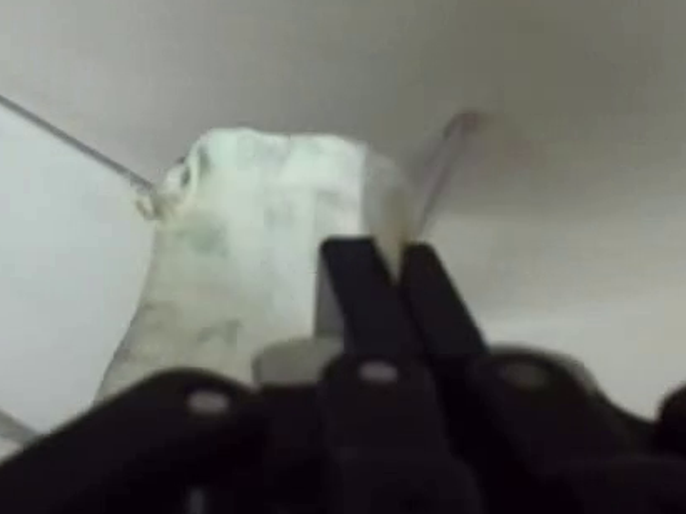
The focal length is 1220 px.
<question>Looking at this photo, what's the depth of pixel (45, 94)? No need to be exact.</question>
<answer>0.47 m</answer>
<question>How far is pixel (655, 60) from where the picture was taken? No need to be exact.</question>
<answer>0.49 m</answer>
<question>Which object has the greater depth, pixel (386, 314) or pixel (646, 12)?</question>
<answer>pixel (646, 12)</answer>
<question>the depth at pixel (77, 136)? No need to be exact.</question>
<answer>0.48 m</answer>
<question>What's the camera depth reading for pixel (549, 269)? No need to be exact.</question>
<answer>0.54 m</answer>
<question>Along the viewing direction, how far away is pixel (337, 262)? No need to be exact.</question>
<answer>0.16 m</answer>
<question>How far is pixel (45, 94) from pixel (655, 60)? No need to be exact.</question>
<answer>0.23 m</answer>
